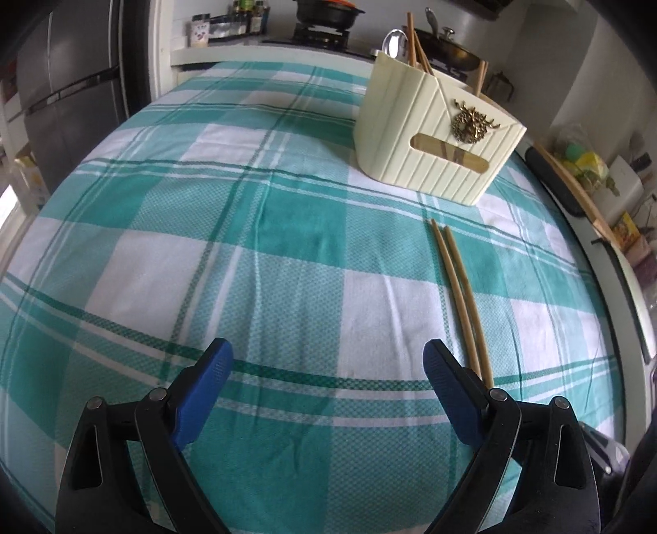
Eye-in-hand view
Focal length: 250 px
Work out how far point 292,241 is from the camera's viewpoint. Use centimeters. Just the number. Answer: 18.2
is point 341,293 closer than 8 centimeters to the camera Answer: no
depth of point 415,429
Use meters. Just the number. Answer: 0.123
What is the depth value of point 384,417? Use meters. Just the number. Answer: 0.126
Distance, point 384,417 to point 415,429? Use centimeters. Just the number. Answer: 2.2
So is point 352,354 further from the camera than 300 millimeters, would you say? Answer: no
